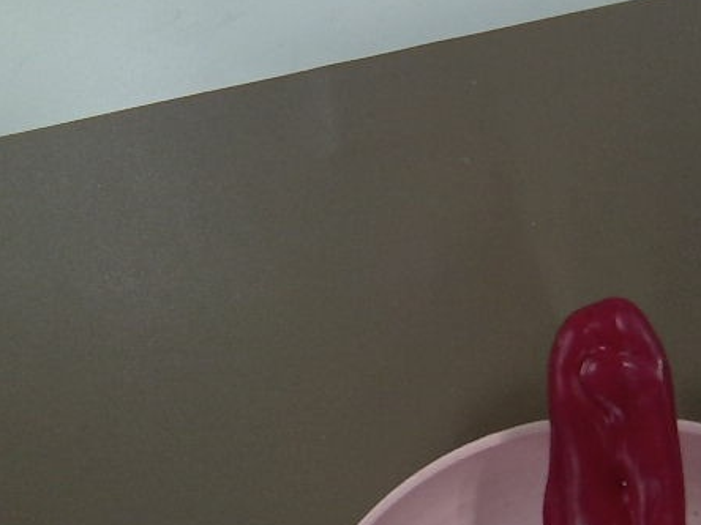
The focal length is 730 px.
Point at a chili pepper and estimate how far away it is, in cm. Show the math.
Location: (614, 491)
Opposite edges: (546, 485), (682, 478)
Span in the image = sqrt((682 - 546)**2 + (485 - 478)**2) = 136 px
Actual span ~ 3.2 cm
Depth = focal length * actual span / span in the image = 730 * 3.2 / 136 = 17.2 cm
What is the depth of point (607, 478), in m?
0.173
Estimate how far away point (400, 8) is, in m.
0.379
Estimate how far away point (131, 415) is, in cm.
27.4
